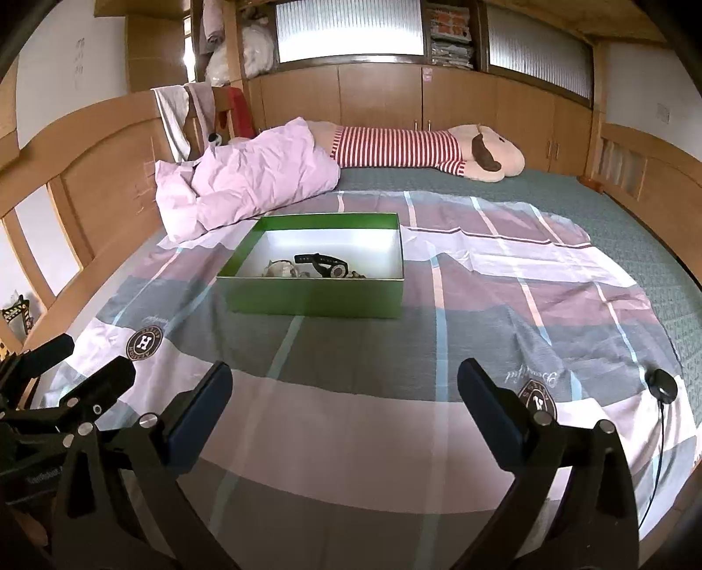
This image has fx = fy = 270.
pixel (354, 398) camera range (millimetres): 289
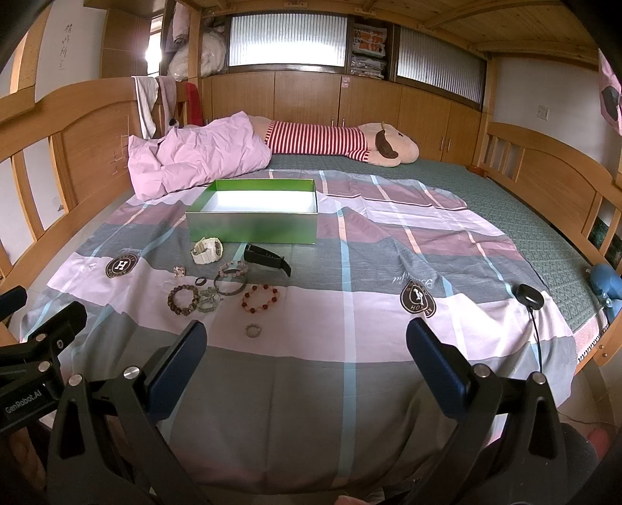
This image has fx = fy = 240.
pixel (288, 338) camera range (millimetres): 309
